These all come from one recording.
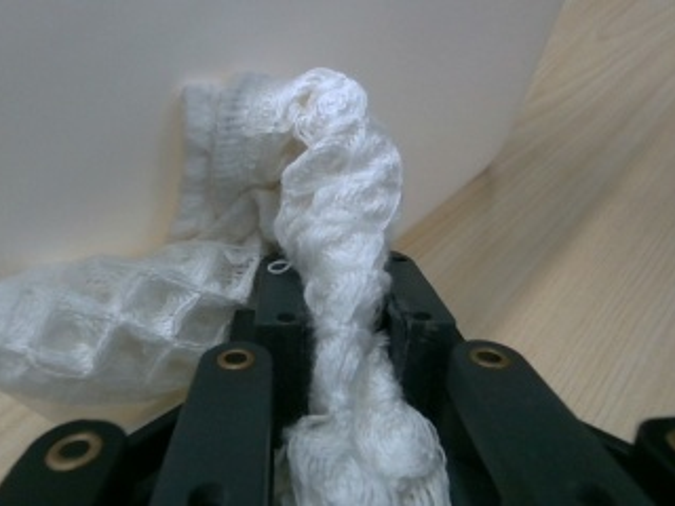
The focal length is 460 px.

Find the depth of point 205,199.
3.8 inches.
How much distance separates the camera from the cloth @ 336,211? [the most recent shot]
3.5 inches.
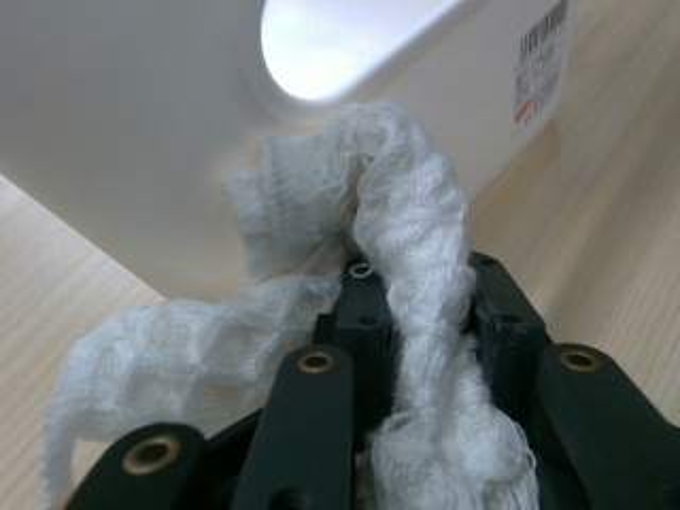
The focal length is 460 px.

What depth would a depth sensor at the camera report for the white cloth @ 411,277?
3.4 inches.
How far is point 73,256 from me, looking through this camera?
9.2 inches.
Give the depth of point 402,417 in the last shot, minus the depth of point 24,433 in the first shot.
-3.4 inches.
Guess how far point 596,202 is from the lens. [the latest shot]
6.3 inches.
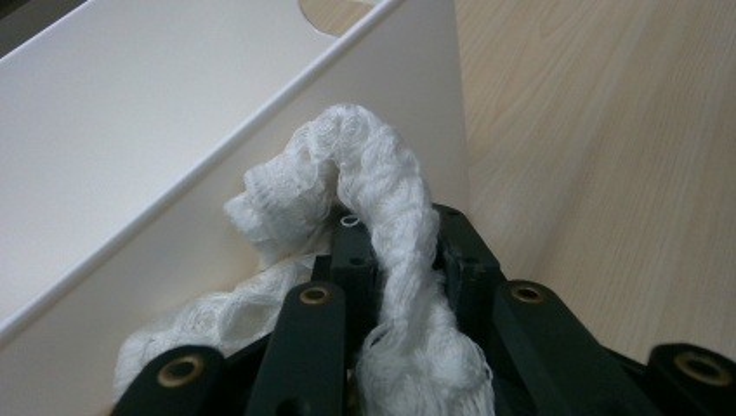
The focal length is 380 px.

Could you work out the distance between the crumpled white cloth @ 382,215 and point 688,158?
8.2 inches.
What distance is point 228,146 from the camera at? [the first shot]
3.6 inches.
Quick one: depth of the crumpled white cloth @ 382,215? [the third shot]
3.5 inches.
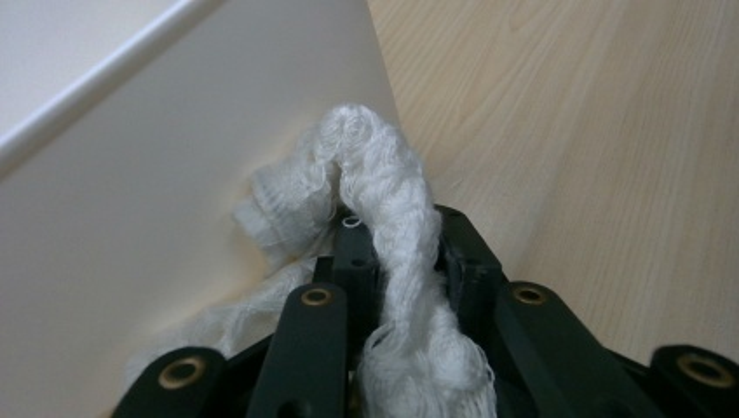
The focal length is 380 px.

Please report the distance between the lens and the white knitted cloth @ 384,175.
3.5 inches.
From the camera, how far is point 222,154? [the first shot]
3.6 inches.
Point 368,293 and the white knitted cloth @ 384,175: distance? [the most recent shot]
1.1 inches.
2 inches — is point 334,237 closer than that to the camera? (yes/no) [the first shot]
No.
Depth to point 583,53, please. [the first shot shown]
13.0 inches.
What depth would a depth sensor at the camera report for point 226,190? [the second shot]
3.6 inches.
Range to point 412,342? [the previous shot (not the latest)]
2.9 inches.
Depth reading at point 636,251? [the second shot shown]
5.7 inches.
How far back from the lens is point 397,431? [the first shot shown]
2.8 inches.
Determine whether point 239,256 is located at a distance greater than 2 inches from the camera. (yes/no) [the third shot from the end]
Yes.
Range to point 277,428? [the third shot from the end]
2.3 inches.
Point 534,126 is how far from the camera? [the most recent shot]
8.5 inches.
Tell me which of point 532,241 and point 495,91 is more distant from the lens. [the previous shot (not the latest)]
Point 495,91.
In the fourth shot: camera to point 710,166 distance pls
6.8 inches.
